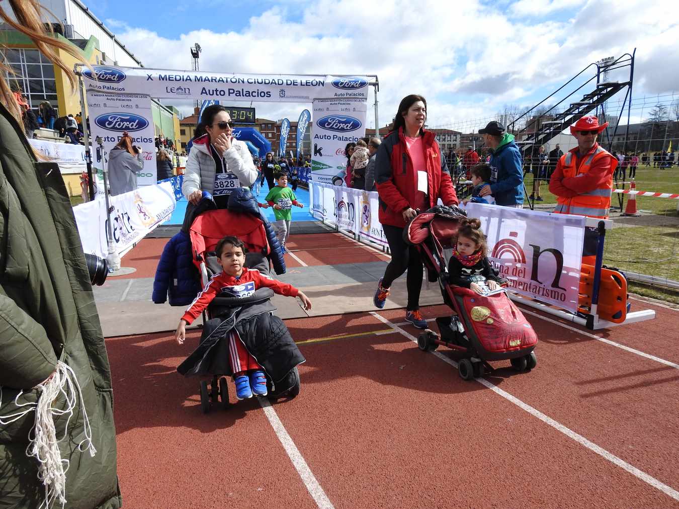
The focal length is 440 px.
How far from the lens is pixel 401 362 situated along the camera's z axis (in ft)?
13.9

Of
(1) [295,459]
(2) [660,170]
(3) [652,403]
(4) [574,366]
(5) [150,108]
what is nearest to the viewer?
(1) [295,459]

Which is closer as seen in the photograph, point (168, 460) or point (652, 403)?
point (168, 460)

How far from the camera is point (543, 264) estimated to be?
219 inches

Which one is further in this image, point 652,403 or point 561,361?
point 561,361

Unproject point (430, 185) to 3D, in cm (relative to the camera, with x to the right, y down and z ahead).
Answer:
(99, -75, 480)

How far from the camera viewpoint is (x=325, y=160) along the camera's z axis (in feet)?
53.4

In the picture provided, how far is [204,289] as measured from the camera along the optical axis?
359cm

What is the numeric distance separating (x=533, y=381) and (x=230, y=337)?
8.48ft

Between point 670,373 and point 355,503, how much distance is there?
314 cm

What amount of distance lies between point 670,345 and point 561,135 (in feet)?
59.4

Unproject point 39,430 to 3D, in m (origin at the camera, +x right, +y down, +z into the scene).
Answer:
(-0.75, 0.44, 1.11)

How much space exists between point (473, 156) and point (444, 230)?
60.6 ft

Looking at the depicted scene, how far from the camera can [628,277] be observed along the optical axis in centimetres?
686

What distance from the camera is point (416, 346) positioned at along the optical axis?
4609 millimetres

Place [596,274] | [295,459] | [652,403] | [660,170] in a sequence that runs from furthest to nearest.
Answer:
[660,170]
[596,274]
[652,403]
[295,459]

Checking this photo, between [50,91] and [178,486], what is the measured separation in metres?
39.3

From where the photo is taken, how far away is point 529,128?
23.7m

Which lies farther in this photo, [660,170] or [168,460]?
[660,170]

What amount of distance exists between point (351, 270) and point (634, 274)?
444 centimetres

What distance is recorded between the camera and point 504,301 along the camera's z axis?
389 cm

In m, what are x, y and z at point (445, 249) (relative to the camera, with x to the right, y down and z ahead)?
(1.05, -0.05, 4.38)

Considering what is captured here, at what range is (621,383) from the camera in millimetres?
3732
